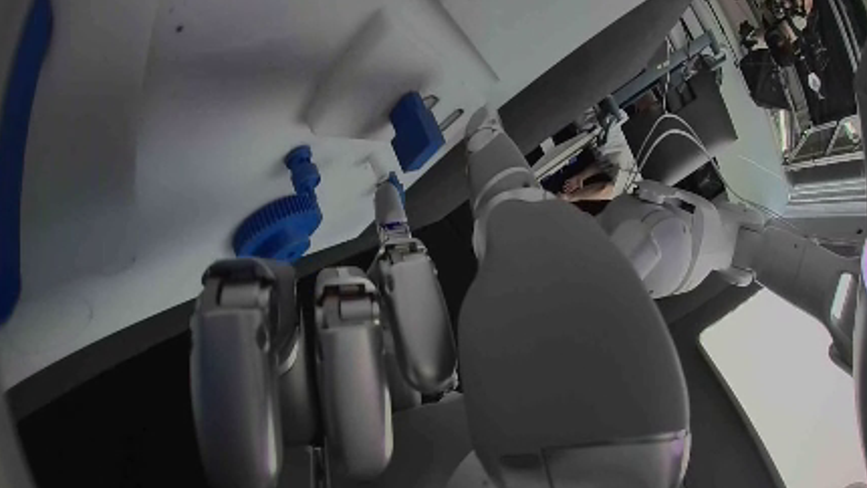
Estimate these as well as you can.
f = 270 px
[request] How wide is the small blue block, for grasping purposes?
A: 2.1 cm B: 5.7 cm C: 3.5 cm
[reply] A
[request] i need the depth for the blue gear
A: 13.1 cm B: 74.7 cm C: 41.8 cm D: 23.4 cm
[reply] A
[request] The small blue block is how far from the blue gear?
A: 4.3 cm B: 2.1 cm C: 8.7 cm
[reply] C
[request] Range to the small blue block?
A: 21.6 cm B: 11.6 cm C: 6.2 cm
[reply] B
